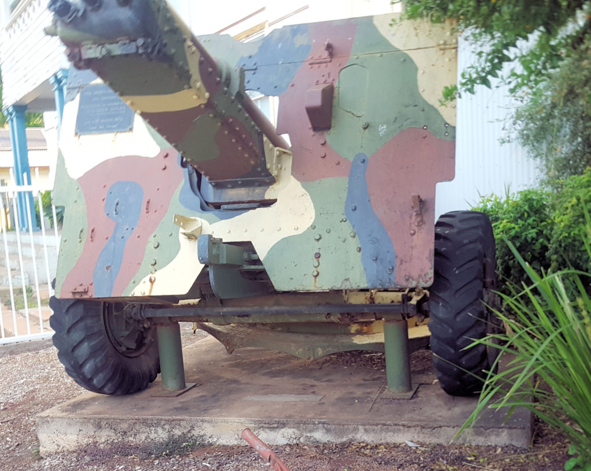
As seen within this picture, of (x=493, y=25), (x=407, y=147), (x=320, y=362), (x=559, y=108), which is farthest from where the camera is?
(x=320, y=362)

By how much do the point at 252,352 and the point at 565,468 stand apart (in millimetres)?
3141

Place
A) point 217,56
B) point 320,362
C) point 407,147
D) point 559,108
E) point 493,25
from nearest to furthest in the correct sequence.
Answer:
point 493,25
point 559,108
point 407,147
point 217,56
point 320,362

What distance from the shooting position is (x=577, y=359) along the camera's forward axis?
2250mm

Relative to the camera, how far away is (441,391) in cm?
375

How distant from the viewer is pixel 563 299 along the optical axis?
239 centimetres

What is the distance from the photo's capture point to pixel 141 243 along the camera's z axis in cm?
371

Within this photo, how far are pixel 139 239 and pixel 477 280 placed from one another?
1864 mm

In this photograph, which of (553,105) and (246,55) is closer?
(246,55)

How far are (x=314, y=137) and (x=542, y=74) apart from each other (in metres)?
1.44

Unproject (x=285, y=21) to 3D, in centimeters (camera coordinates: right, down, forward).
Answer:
(-14, -295, 899)

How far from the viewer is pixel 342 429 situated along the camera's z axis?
11.0 ft

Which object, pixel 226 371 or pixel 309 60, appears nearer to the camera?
pixel 309 60

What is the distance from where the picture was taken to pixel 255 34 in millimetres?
9617

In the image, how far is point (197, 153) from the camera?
3322 mm

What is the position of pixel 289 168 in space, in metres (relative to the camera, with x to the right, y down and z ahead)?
(-0.03, -0.37, 3.64)

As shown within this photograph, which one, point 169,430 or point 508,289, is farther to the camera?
point 508,289

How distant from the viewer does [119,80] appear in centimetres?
277

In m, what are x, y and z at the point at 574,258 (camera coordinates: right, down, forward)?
(1.77, 0.15, 4.15)

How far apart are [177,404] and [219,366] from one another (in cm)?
98

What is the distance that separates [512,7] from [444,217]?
5.15ft

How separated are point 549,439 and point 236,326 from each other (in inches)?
95.8

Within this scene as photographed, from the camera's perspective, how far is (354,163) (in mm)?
3510
